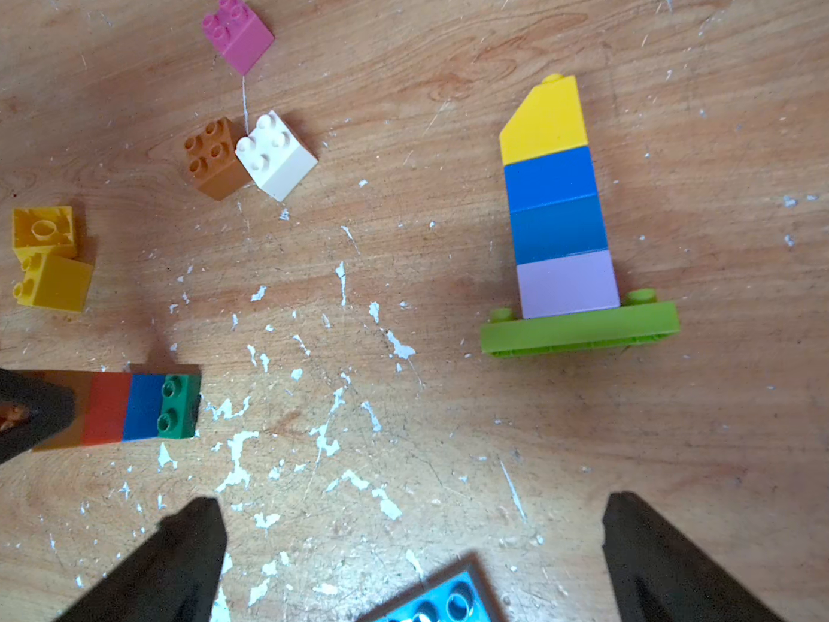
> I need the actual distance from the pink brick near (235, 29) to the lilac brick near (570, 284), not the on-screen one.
About 249 mm.
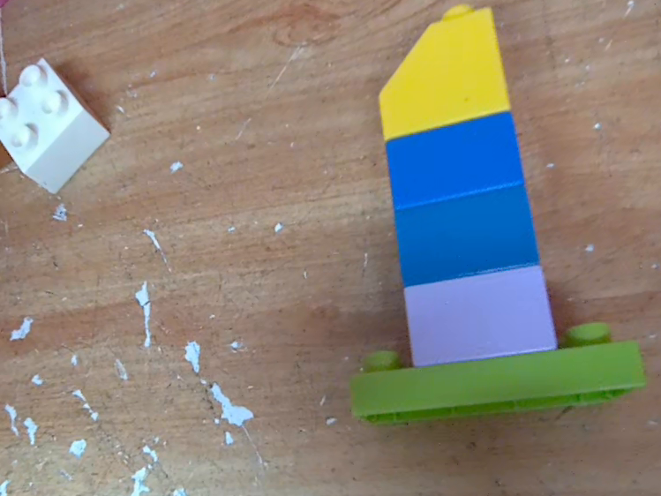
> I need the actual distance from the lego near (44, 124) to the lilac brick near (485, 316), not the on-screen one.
About 166 mm.
